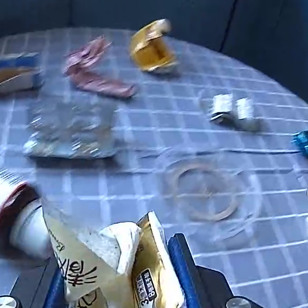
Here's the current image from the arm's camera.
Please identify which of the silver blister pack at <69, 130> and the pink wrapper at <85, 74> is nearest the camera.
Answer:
the silver blister pack
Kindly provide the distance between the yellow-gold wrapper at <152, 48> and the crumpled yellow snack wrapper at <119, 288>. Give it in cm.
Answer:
roughly 32.0 cm
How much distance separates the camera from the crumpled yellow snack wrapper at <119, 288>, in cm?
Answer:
roughly 9.5 cm
